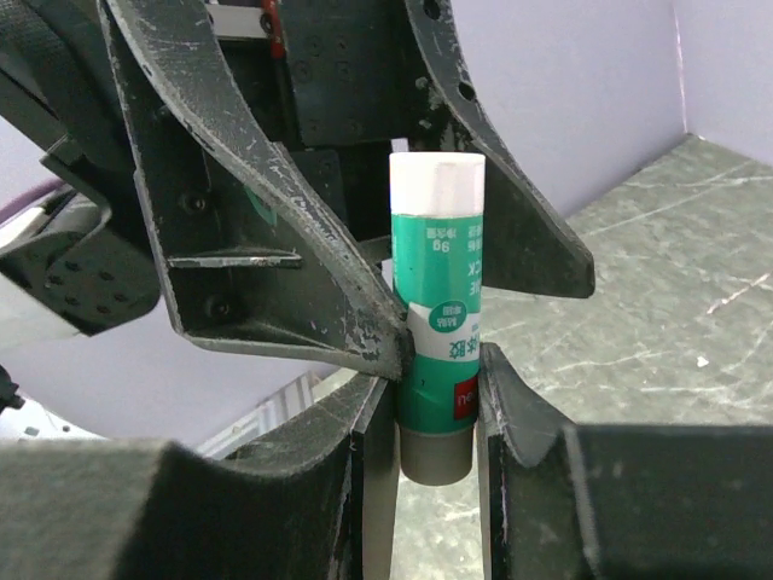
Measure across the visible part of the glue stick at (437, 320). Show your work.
Actual span ≈ 7.3 cm
Edges: (437, 152), (437, 485)
Span in the image = 485 - 152 = 333 px
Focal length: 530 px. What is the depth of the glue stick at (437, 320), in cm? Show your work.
Depth = focal length × actual span / span in the image = 530 × 7.3 / 333 = 11.6 cm
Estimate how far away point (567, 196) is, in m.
0.815
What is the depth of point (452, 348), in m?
0.112
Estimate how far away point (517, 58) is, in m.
0.672
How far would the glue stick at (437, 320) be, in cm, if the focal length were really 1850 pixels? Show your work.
Depth = focal length × actual span / span in the image = 1850 × 7.3 / 333 = 40.6 cm
